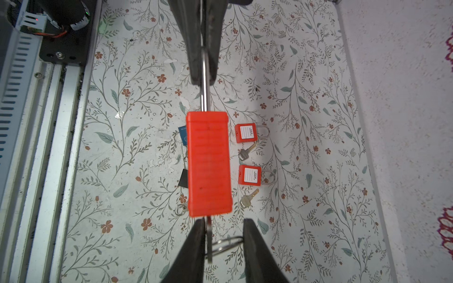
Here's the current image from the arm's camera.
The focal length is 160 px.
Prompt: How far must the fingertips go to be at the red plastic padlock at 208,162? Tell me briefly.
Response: From the end effector fingertips to the red plastic padlock at 208,162 it is 1.7 inches.

